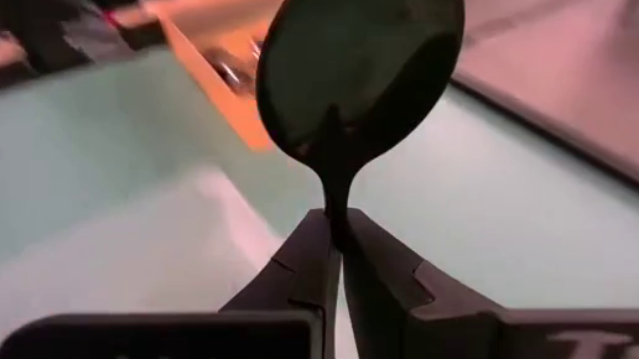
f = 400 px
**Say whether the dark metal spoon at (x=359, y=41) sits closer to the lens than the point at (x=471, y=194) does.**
yes

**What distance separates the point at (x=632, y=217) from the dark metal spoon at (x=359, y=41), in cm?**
36.9 cm

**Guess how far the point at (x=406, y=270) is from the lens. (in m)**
0.072 m

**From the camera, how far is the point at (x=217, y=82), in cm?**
43.1 cm

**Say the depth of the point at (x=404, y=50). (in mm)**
97 mm

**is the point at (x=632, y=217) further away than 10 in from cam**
yes

